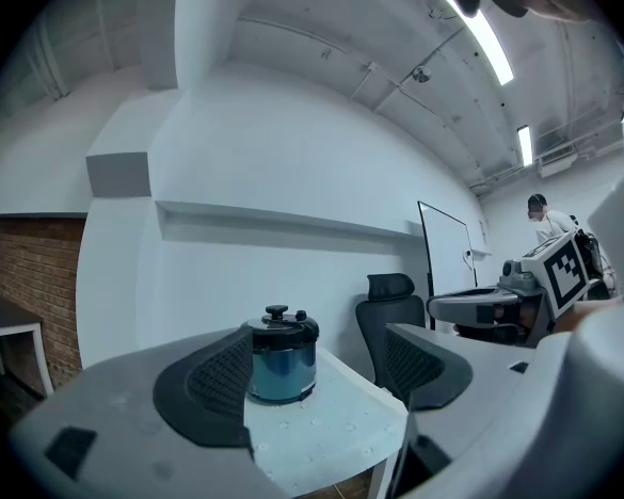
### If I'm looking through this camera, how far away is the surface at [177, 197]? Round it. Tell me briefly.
Depth: 0.59 m.

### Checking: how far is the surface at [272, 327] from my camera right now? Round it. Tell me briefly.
0.43 m.

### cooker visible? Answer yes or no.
yes

